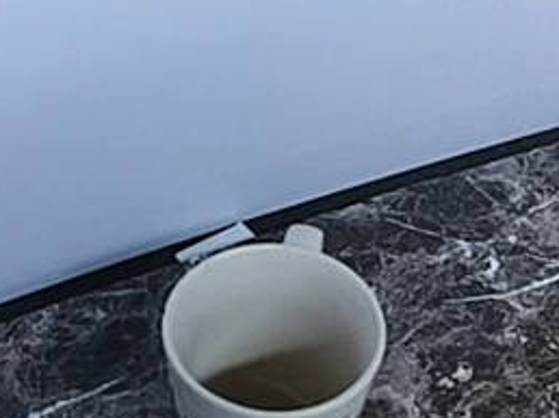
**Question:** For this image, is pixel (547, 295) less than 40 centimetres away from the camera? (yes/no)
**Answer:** no

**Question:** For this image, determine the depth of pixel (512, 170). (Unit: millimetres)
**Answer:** around 629 millimetres

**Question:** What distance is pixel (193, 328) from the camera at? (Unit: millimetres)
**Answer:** around 327 millimetres

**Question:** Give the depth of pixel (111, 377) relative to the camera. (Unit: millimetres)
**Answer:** around 441 millimetres

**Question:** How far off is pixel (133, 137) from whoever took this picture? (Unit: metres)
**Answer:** around 0.485 metres

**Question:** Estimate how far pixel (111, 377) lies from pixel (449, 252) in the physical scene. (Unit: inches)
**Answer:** around 10.3 inches

